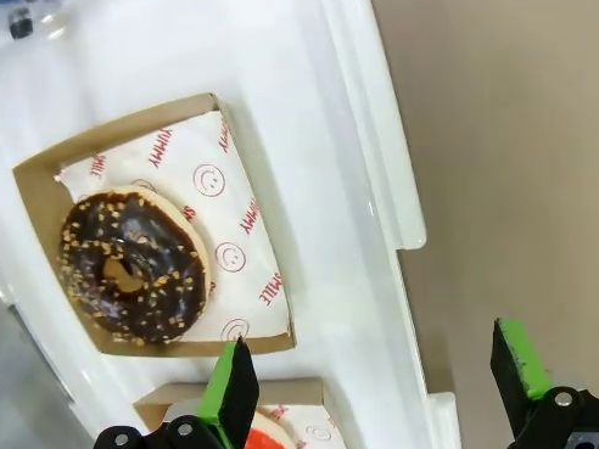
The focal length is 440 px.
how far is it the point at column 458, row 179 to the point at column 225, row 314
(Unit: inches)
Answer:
5.8 in
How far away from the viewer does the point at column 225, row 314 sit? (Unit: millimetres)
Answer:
249 mm
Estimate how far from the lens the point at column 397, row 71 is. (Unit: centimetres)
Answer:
18.6 cm
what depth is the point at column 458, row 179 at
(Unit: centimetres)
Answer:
20.0 cm
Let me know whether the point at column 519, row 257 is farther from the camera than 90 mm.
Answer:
yes
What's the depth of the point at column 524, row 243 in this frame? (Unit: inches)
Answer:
8.1 in
